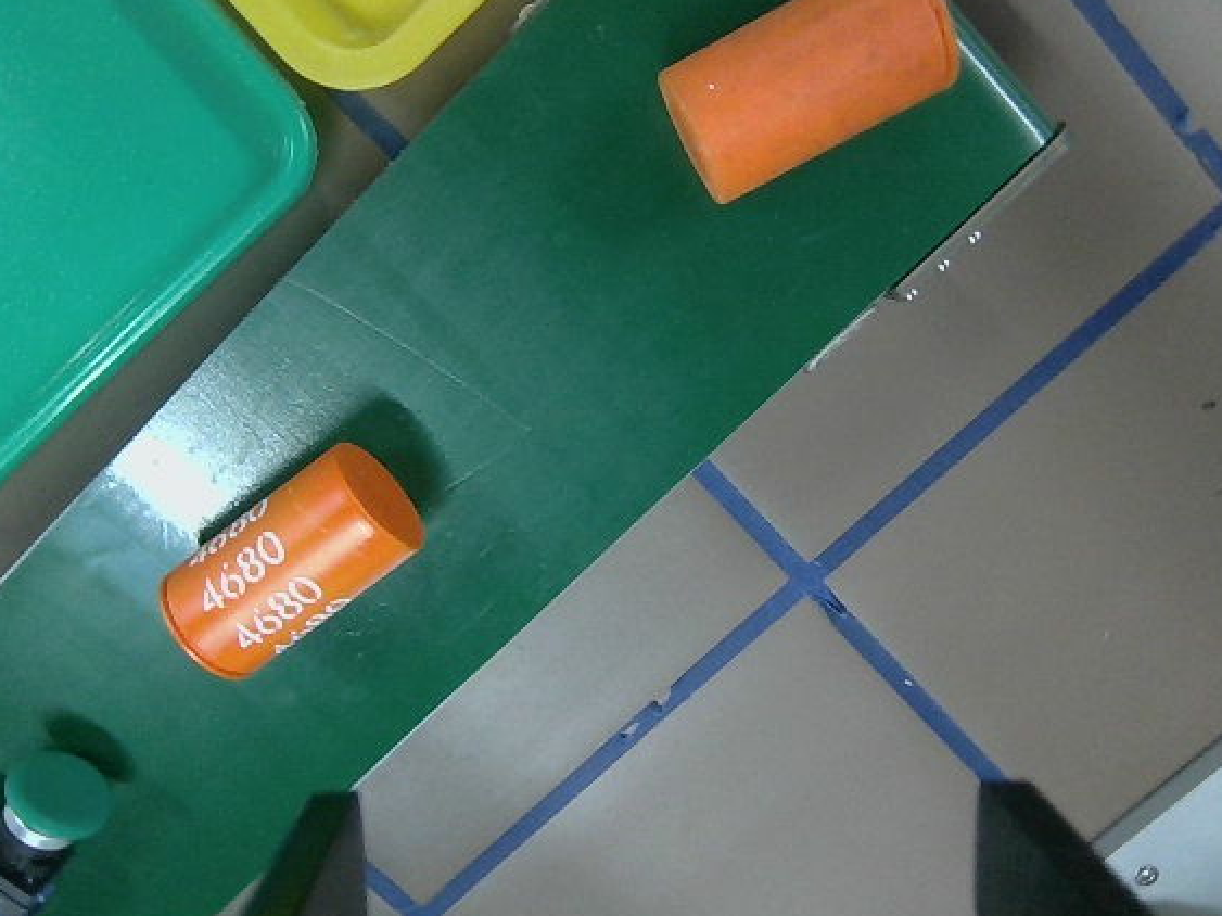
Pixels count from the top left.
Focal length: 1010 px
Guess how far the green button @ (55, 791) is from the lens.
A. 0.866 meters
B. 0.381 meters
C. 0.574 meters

B

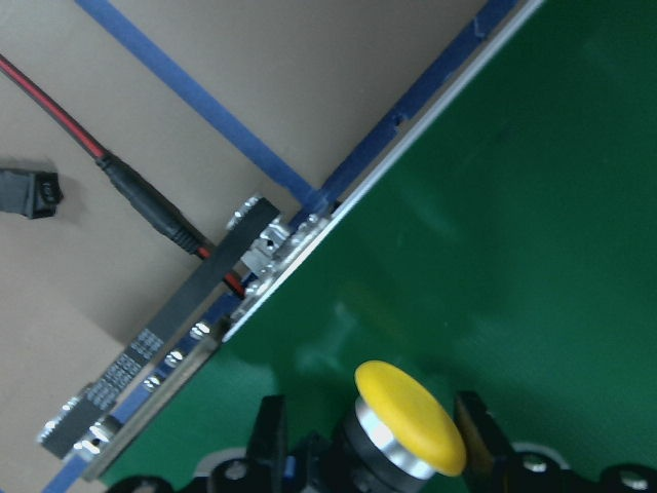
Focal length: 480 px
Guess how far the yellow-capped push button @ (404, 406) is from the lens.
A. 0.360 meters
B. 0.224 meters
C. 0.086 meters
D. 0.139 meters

D

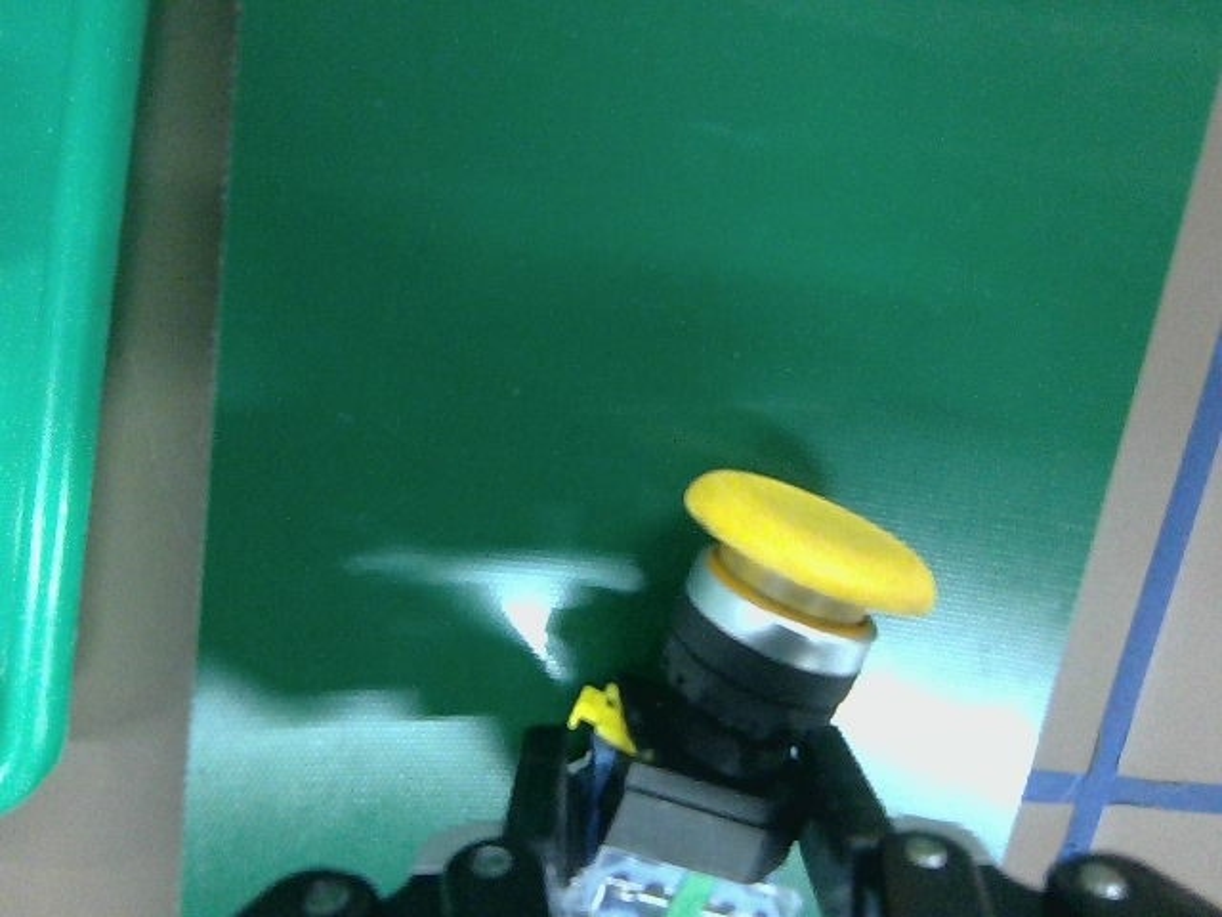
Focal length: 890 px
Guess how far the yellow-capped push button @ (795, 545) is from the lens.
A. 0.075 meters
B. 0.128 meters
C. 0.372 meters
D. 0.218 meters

B

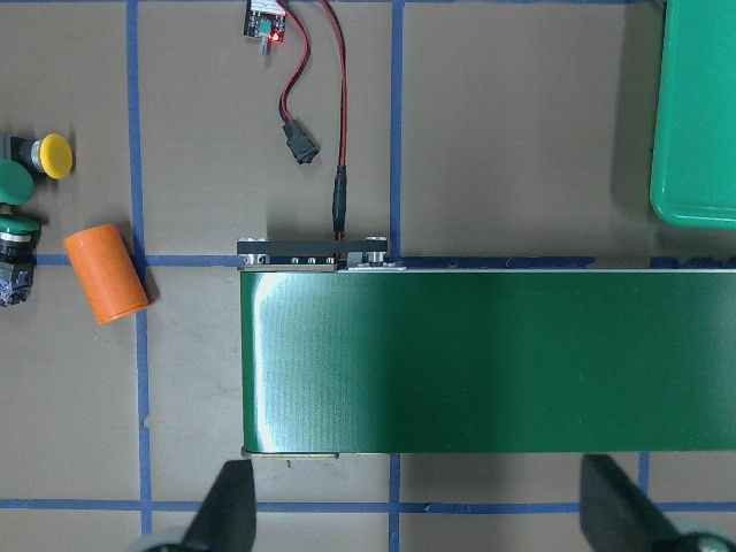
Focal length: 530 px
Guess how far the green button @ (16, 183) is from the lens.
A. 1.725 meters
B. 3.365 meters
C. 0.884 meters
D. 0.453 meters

D

